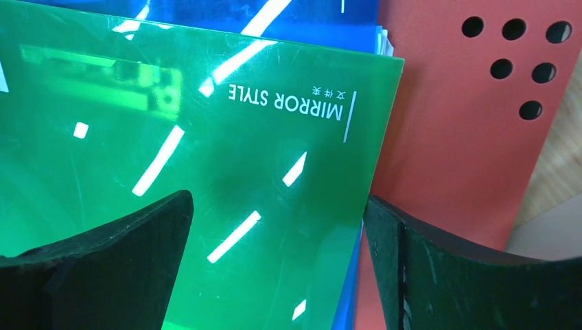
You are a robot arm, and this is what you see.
Should someone behind the camera, looking the same way, grab the green folder located at (x=150, y=111) with their left or right hand to avoid reaching across their body?
=> left
If the green folder located at (x=150, y=111) were nudged slightly leftward in the image, would it get farther sideways from the red folder located at (x=490, y=51)?
=> yes
Which half of the photo should I crop off to remove the red folder located at (x=490, y=51), left or right?
=> right
In a top-to-bottom list of what's in the photo, would the green folder located at (x=150, y=111) be placed ahead of the red folder located at (x=490, y=51)?
=> no
